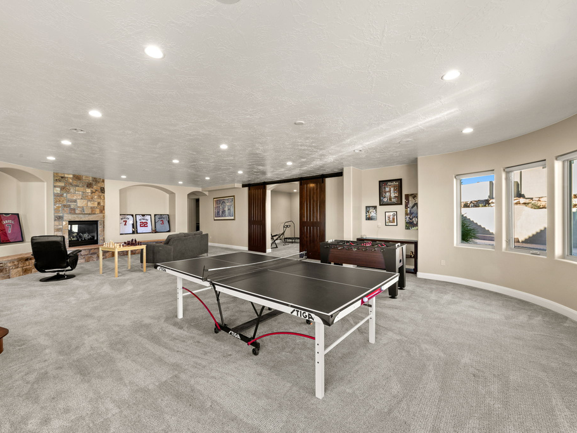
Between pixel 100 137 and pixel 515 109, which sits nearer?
pixel 515 109

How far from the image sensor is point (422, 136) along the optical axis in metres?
4.05

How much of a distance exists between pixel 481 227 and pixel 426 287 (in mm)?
1569

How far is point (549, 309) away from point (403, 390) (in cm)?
325

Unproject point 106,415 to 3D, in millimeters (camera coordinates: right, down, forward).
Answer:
(-1211, 1316, 1668)

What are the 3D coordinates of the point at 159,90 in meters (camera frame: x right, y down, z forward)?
(-1.29, -1.24, 2.52)

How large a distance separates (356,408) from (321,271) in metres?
1.28

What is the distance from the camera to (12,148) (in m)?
4.44

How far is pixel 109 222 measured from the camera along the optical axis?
840cm

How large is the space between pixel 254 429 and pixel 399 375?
1.27 m

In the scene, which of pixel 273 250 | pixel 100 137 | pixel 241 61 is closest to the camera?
pixel 241 61

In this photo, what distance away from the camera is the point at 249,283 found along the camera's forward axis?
230 cm

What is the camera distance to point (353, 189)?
260 inches

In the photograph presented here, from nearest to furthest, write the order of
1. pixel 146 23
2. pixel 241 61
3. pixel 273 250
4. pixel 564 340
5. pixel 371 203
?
1. pixel 146 23
2. pixel 241 61
3. pixel 564 340
4. pixel 371 203
5. pixel 273 250

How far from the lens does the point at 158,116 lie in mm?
3156

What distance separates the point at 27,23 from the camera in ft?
5.16

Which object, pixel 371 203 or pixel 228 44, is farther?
pixel 371 203

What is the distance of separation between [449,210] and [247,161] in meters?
4.32

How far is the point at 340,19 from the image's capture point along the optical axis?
163 centimetres

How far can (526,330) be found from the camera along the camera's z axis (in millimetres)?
3031

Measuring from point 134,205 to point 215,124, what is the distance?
312 inches

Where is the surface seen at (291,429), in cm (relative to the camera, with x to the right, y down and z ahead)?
(1, 131, 159)

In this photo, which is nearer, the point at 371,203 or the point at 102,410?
the point at 102,410
